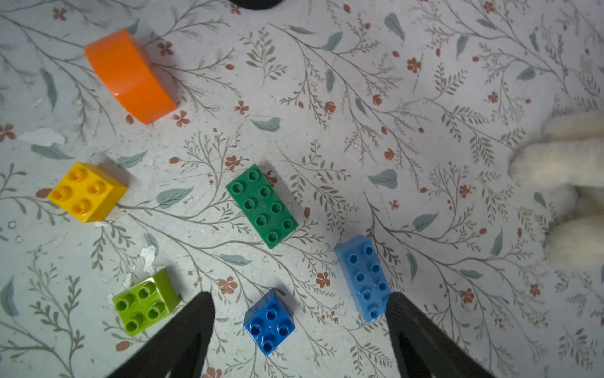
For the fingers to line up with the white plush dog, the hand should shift 10.3 in to the right.
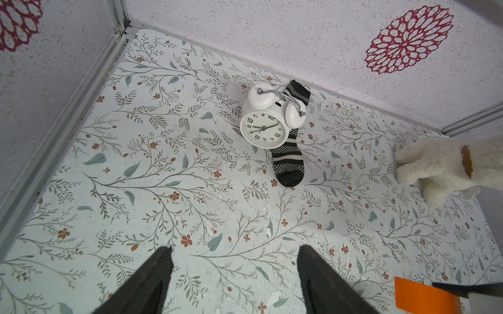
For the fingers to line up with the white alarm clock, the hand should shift 2.4 in to the right.
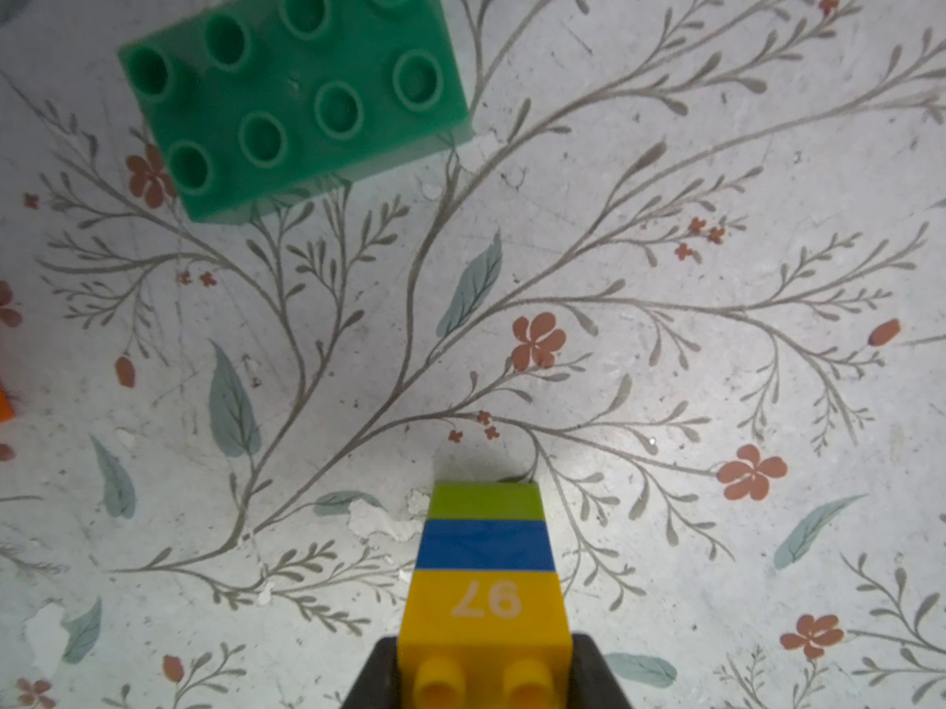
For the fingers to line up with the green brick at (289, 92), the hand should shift 1.5 in to the left.
